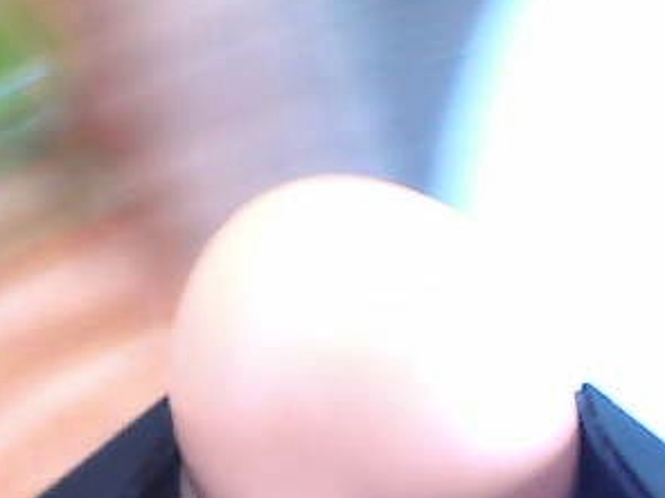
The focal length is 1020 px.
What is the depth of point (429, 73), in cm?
27.7
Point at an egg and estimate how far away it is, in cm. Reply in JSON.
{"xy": [373, 397], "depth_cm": 9.5}
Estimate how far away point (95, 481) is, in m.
0.099
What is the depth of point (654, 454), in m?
0.105
